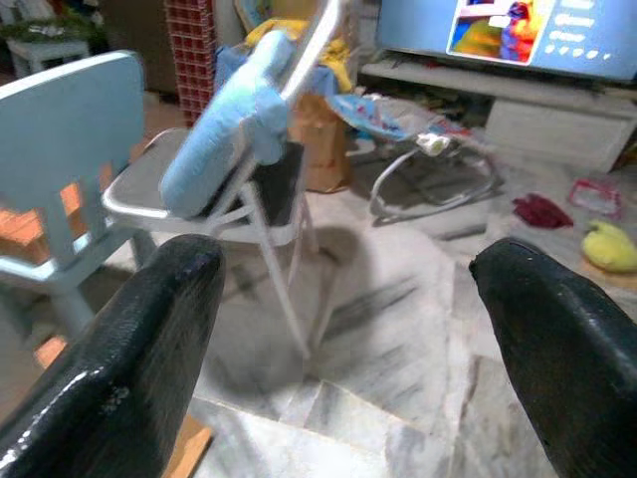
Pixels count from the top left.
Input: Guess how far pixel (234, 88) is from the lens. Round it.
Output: 58 cm.
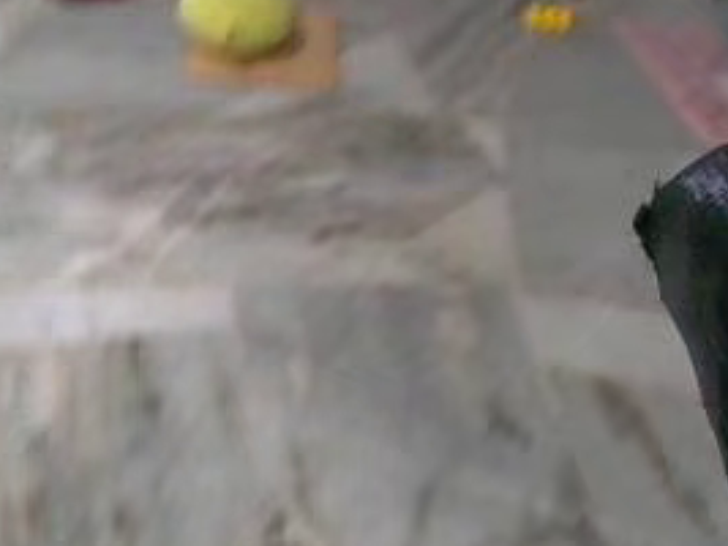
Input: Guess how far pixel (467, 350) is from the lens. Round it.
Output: 120 cm.
